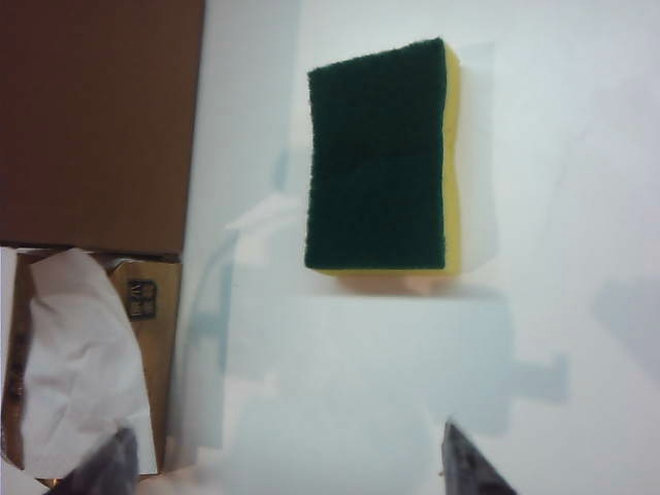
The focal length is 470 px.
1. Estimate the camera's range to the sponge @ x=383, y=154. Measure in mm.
216 millimetres.
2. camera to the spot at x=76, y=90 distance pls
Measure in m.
0.244 metres.
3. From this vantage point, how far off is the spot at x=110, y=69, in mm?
259 millimetres.
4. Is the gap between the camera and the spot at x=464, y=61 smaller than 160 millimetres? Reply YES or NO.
NO.
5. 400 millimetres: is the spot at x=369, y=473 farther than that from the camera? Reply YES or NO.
NO.
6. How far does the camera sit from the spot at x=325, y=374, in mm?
251 millimetres.
